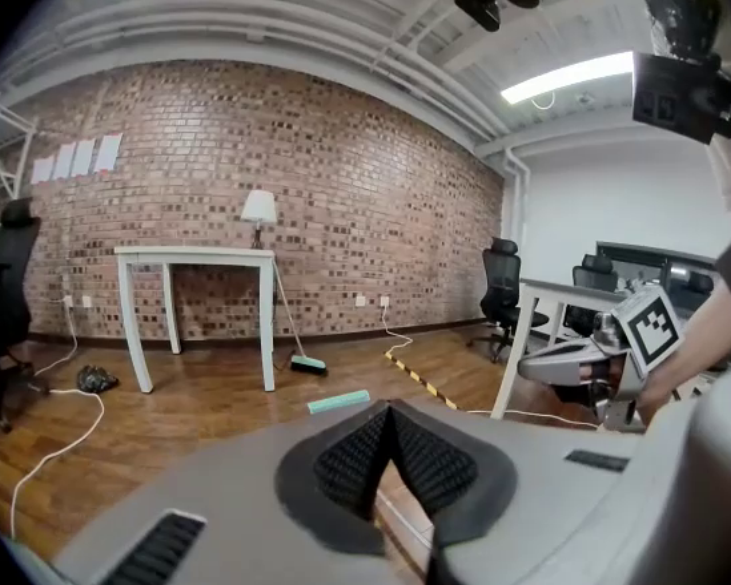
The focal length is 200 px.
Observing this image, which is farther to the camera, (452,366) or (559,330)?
(559,330)

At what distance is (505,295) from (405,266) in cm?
98.5

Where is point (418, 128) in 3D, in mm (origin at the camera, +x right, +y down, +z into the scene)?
(514, -1684, 1693)

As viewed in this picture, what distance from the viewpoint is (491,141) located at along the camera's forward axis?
184.0cm

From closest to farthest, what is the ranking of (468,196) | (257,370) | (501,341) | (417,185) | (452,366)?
(257,370) < (452,366) < (501,341) < (417,185) < (468,196)

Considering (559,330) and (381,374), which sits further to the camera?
(559,330)

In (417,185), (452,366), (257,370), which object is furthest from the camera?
(417,185)

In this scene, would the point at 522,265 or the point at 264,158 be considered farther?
the point at 522,265

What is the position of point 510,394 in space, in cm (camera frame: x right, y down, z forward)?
(67.9, 47.7, 74.3)

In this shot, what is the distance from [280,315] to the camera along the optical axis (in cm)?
148.0

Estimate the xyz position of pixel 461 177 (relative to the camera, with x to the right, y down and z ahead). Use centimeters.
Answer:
(110.0, -136.7, 204.1)

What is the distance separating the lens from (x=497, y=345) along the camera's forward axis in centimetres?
183.0

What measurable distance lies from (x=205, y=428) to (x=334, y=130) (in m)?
2.06

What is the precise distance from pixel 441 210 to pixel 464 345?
142.6cm

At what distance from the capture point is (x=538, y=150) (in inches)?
61.06

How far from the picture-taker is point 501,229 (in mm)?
2556

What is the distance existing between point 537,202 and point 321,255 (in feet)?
9.01

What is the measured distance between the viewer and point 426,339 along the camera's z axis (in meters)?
1.92

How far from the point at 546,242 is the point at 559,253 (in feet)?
0.72

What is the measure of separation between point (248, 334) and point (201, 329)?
0.35 m

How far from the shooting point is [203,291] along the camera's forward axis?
1205 mm

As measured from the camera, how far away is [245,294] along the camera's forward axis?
1.35 m

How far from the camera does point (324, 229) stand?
1.52 meters
